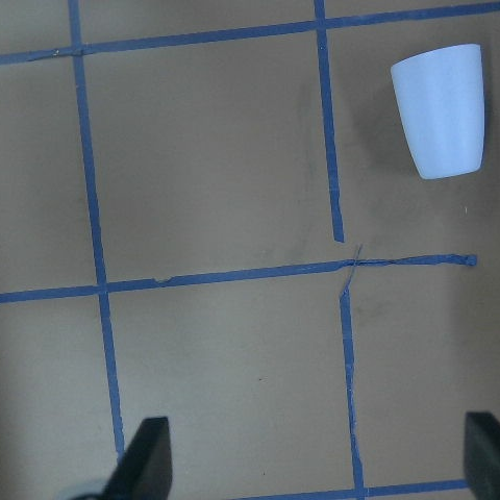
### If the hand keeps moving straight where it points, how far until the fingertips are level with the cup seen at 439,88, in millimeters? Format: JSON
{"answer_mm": 269}

